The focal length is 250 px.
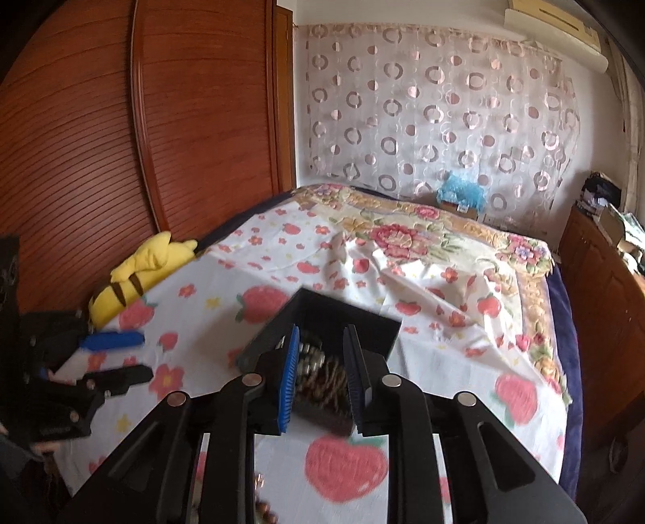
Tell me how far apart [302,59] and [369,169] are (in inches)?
46.86

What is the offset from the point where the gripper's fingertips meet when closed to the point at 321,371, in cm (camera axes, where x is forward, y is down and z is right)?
(12.2, 7.1, -0.1)

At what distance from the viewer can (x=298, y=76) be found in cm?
168.0

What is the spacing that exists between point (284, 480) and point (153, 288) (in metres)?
0.381

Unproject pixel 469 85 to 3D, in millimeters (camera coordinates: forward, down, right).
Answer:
(1140, -1317, 1041)

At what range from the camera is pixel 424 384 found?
0.245m

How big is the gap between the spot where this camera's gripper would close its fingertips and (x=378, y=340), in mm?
159

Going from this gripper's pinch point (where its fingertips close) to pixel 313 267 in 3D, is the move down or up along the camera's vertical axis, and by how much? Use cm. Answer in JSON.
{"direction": "up", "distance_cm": 5.1}

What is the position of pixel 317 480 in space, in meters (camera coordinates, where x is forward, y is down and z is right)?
(0.169, 0.192, -0.004)

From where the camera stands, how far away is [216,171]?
93.3 centimetres

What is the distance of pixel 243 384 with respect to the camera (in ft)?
0.241

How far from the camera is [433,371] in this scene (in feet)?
0.846

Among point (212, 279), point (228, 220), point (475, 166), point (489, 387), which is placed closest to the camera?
point (489, 387)

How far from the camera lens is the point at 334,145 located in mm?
1954

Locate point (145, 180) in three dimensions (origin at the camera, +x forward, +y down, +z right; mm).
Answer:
(654, -313, -606)

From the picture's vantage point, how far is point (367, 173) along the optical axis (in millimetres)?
1971

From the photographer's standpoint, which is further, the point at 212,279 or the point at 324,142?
the point at 324,142

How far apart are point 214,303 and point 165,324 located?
0.282 feet

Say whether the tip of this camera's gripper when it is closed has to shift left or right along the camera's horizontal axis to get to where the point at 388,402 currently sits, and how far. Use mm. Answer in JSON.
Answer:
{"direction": "right", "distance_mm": 21}

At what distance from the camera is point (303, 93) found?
5.782ft

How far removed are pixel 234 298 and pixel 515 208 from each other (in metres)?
1.993

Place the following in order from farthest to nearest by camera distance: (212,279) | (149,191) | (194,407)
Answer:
(149,191) → (212,279) → (194,407)

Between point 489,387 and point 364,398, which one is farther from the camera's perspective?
point 489,387

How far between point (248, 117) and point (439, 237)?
1.043 meters

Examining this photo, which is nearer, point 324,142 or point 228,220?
point 228,220

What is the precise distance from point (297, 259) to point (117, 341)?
745mm

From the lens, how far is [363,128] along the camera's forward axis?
175.1 centimetres
